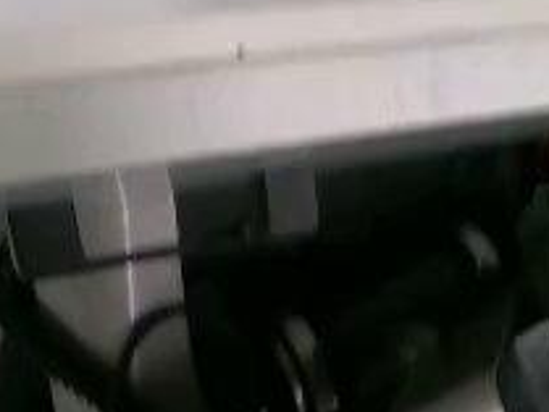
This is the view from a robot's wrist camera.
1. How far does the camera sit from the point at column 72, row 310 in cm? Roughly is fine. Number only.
43
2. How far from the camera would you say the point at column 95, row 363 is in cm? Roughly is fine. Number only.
43
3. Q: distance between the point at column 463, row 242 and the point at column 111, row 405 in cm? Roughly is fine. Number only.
26
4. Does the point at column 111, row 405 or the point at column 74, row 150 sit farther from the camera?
point at column 111, row 405
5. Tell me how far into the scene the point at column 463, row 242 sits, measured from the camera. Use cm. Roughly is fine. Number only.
57
